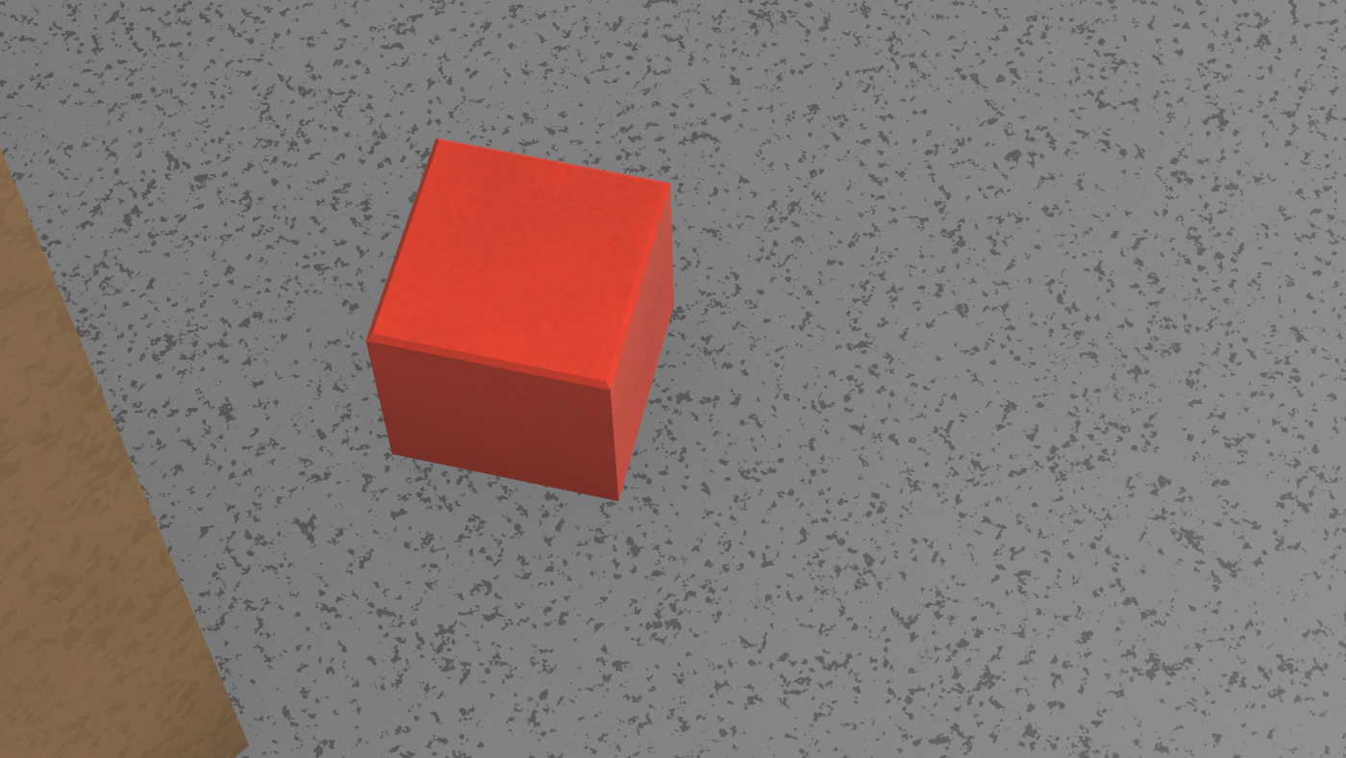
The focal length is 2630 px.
**Depth of the cube at pixel (524,317) from the viewer?**
about 0.342 meters

**Is the spot at pixel (382,71) or is the spot at pixel (163,677) the farther one from the camera?**
the spot at pixel (382,71)

**Is distance camera to the spot at pixel (167,625) smaller than 0.4 meters?**
yep

**Does the spot at pixel (537,225) fall at a range of less than 0.2 meters from the camera?**
nope

**The spot at pixel (1159,572) to the cube at pixel (524,317), how far?**
about 0.094 meters

**In three-dimensional space, how far apart are the spot at pixel (451,134) and the spot at pixel (382,71)?**
about 0.016 meters

**Can you tell if the spot at pixel (451,134) is more than 0.3 meters away from the camera?**
yep

